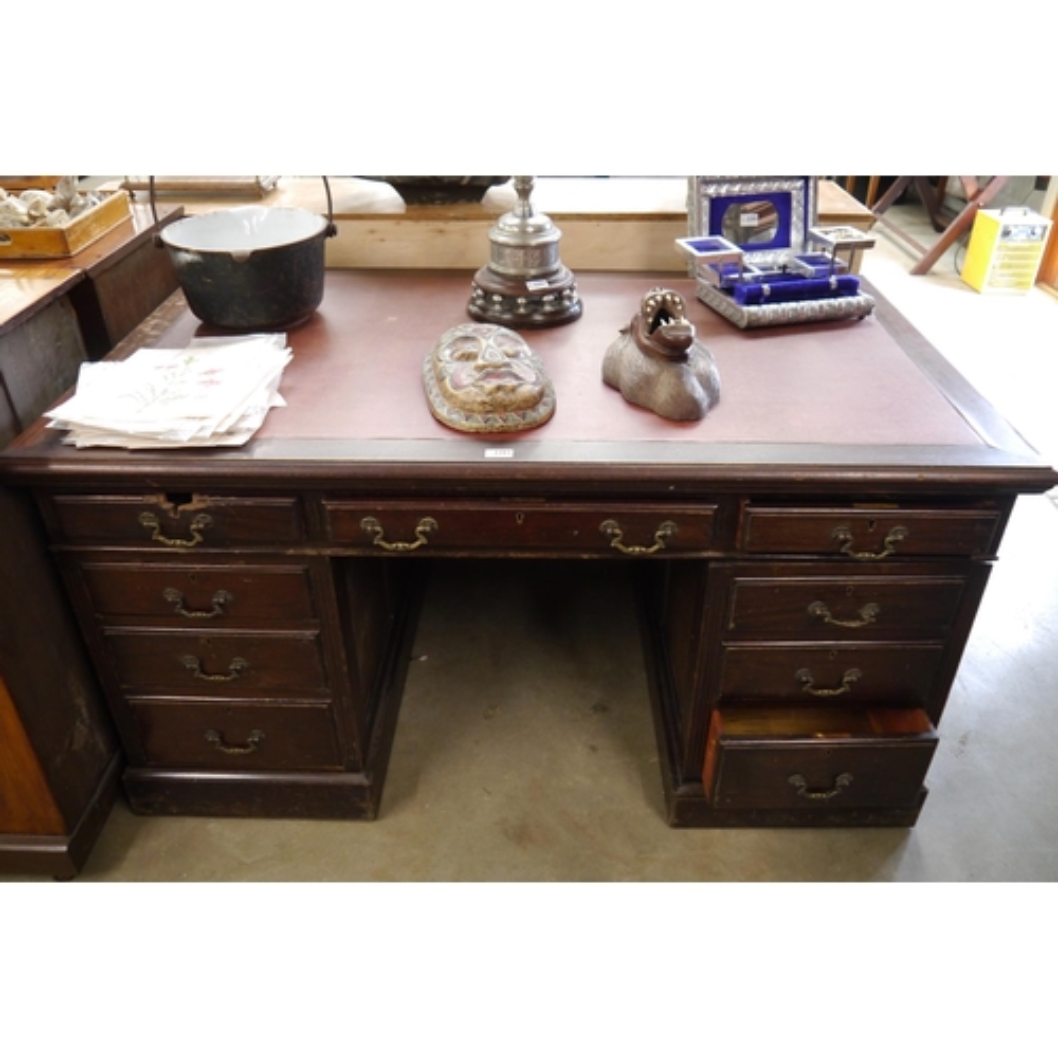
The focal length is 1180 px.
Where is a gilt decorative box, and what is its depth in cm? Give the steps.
Pixel: (771, 252)
Edges: (688, 204), (870, 312)
Size in the image = √((870 − 688)² + (312 − 204)²) = 212 px
Real size ≈ 39.6 cm
Distance from the camera = focal length × real size ÷ size in the image = 1180 × 39.6 ÷ 212 = 220.4 cm
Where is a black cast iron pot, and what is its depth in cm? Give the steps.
Pixel: (250, 265)
Edges: (174, 265), (324, 263)
Size in the image = √((324 − 174)² + (265 − 263)²) = 150 px
Real size ≈ 25.9 cm
Distance from the camera = focal length × real size ÷ size in the image = 1180 × 25.9 ÷ 150 = 203.7 cm
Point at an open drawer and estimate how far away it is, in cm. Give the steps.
Pixel: (817, 758)
Edges: (705, 760), (932, 754)
Size in the image = √((932 − 705)² + (760 − 754)²) = 227 px
Real size ≈ 38.1 cm
Distance from the camera = focal length × real size ÷ size in the image = 1180 × 38.1 ÷ 227 = 198.1 cm
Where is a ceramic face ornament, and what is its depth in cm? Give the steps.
Pixel: (487, 381)
Edges: (426, 358), (553, 405)
Size in the image = √((553 − 426)² + (405 − 358)²) = 135 px
Real size ≈ 20.8 cm
Distance from the camera = focal length × real size ÷ size in the image = 1180 × 20.8 ÷ 135 = 181.8 cm
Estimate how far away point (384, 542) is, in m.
1.819
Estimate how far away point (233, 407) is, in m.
1.795
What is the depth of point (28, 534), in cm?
181.2
